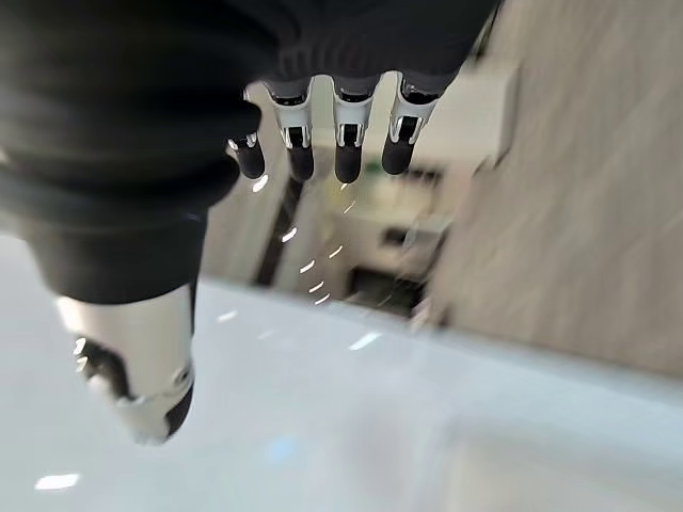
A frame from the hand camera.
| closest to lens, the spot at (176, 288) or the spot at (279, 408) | The spot at (176, 288) |
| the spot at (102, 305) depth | 6.8 cm |
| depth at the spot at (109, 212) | 5.3 cm |
